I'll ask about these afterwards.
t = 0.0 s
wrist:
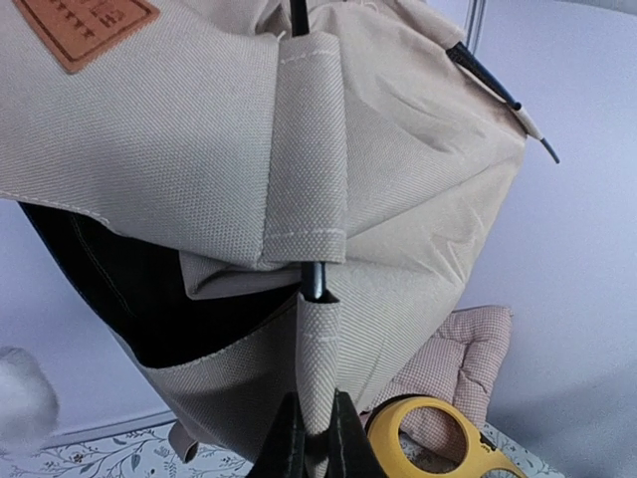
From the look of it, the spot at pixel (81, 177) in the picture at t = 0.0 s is 7.6 centimeters from the camera.
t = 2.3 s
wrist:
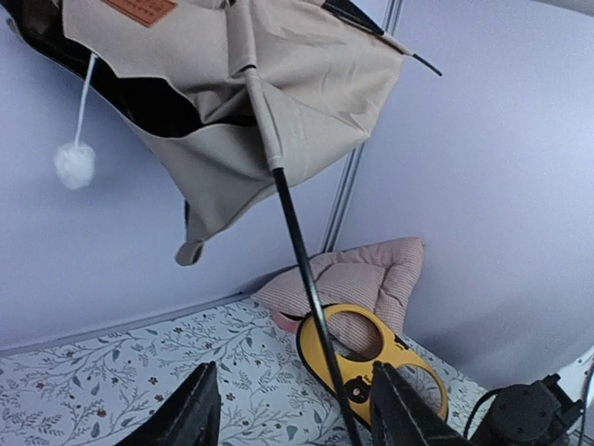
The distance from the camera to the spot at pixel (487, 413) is 19.3 centimeters.
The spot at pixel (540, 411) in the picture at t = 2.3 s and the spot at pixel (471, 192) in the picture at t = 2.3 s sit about 59.2 centimeters from each other.
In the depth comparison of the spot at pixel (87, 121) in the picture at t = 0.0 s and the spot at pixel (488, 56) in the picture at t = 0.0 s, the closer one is the spot at pixel (87, 121) in the picture at t = 0.0 s.
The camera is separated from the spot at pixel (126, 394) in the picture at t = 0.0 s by 44.3 centimeters.
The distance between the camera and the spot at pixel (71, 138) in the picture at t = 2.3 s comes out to 39.1 centimeters.
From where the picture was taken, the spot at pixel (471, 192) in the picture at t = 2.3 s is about 67.1 centimeters away.
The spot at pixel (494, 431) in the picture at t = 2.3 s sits 17.5 centimeters from the camera.
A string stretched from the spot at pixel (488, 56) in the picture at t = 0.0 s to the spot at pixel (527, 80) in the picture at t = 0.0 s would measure 11.0 centimeters.
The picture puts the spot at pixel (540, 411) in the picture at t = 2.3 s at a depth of 16.8 centimeters.
